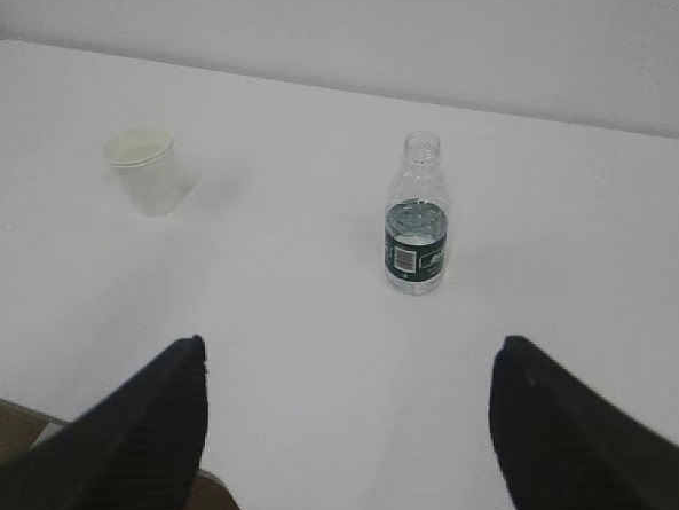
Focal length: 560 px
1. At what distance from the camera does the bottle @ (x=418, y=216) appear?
19.5 in
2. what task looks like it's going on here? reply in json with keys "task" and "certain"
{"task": "possibly reaching for the bottle, maybe to pick it up or pour into the cup", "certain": false}
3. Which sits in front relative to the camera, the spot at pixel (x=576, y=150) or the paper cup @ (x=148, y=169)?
the paper cup @ (x=148, y=169)
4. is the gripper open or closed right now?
the gripper is open, with a wide gap between its two black fingers.
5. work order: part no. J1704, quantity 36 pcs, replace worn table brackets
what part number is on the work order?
the part number on the work order is J1704.
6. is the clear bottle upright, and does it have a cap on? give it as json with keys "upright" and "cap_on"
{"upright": true, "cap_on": false}
